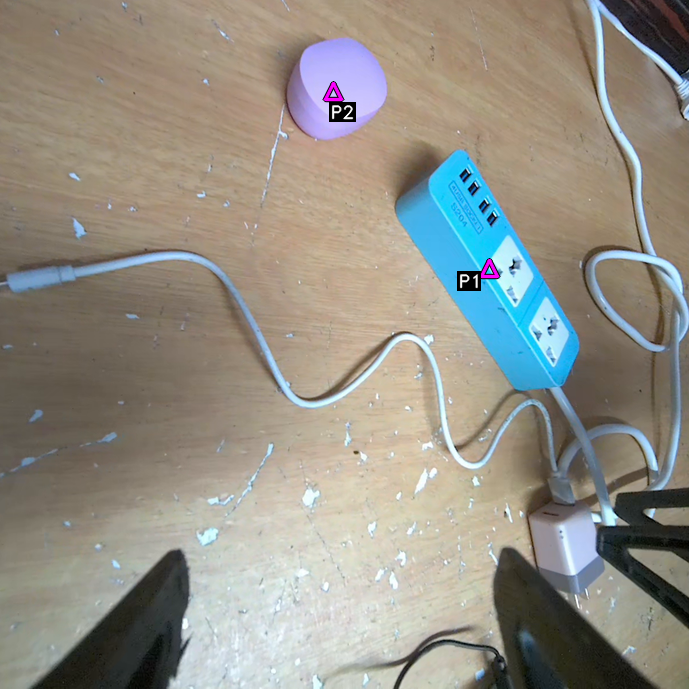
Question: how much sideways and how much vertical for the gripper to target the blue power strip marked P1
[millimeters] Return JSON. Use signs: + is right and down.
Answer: {"right_mm": 97, "down_mm": -22}

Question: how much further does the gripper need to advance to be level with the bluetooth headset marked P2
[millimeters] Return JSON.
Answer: {"result_mm": 177}

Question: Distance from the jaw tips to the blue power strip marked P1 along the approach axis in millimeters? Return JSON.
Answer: {"result_mm": 173}

